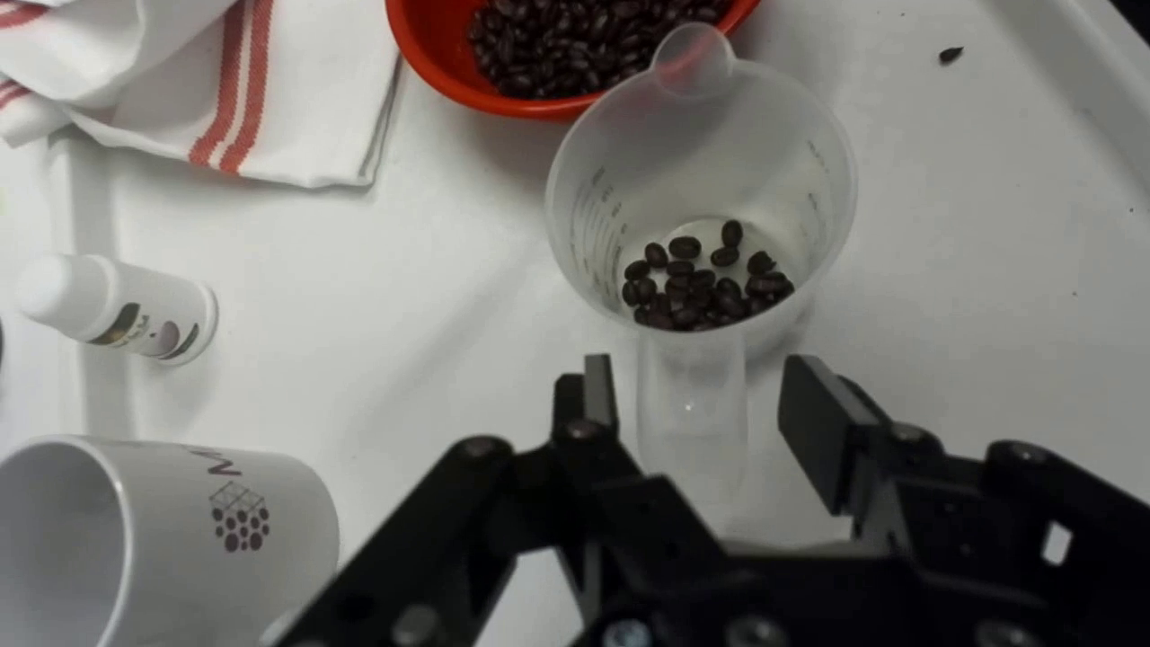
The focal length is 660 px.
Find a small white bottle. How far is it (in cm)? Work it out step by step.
Location: (149, 311)
Endpoints: (105, 347), (128, 264)
Span in pixels = √((128 − 105)² + (347 − 264)²) = 86 px
Physical span ≈ 3.7 cm
Distance from the camera = focal length × physical span / span in pixels = 660 × 3.7 / 86 = 28.4 cm
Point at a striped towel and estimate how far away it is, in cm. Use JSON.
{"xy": [288, 118], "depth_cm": 33.0}
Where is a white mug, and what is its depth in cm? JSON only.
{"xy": [243, 511], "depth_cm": 22.7}
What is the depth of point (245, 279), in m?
0.33
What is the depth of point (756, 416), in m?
0.24
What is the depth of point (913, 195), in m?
0.25
